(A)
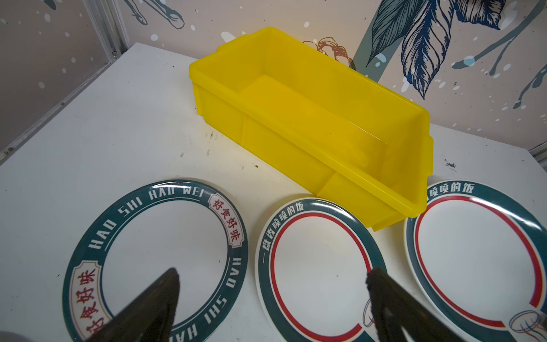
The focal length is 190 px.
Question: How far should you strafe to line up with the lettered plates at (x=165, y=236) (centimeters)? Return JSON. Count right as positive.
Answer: {"right_cm": -12.9}

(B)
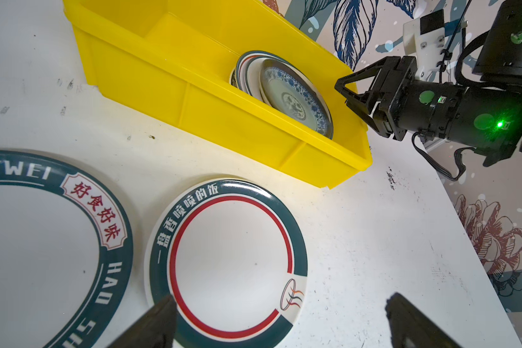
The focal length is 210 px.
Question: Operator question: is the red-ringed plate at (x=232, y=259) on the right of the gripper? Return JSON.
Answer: {"value": false}

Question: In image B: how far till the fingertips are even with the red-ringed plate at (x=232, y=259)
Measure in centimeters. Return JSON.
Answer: {"value_cm": 12.0}

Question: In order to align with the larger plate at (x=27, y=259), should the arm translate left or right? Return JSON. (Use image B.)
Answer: {"value": "left"}

